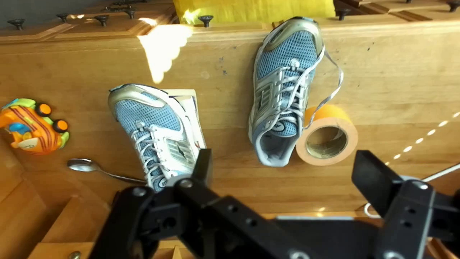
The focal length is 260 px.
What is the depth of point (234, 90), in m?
0.507
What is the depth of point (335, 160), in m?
0.539
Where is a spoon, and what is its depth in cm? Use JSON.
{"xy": [82, 164], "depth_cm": 60.3}
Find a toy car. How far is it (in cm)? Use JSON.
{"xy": [40, 134], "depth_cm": 51.4}
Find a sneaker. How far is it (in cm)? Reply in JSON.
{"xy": [149, 112], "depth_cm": 42.5}
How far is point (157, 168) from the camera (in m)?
0.443
